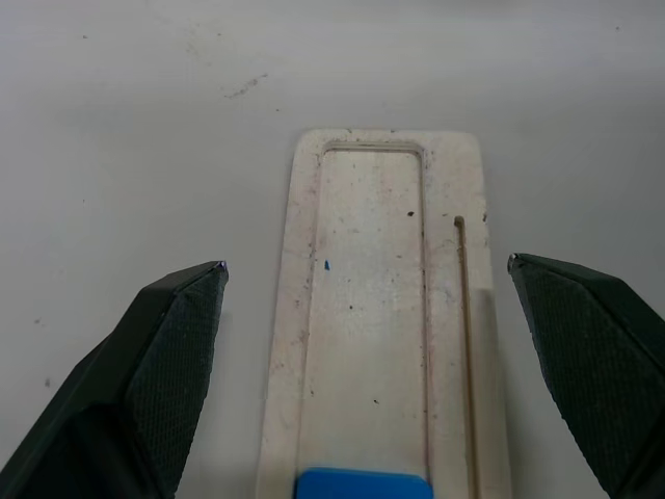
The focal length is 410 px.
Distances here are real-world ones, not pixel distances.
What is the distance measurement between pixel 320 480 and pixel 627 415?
0.064 metres

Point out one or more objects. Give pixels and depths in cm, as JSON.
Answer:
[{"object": "blue tile", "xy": [364, 484], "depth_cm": 9.2}, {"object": "tray", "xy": [368, 313], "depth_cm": 11.4}]

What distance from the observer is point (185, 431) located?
0.245 feet

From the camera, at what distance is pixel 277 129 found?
0.140 metres

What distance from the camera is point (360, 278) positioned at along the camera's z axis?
0.386 ft

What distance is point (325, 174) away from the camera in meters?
0.132

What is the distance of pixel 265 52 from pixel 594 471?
0.159 metres

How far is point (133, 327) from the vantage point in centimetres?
6.7

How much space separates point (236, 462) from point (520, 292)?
0.080 metres

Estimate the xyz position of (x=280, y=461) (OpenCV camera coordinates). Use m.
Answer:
(-0.013, 0.052, 0.099)

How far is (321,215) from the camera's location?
126 millimetres

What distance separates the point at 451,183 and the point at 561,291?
0.054 m

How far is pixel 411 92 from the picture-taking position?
142mm

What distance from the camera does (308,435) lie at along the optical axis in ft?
0.335

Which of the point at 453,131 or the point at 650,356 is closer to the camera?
the point at 650,356

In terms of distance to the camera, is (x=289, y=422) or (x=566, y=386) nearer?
(x=566, y=386)

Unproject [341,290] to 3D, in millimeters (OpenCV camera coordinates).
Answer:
(2, 11, 117)

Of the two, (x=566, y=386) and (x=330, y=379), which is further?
(x=330, y=379)
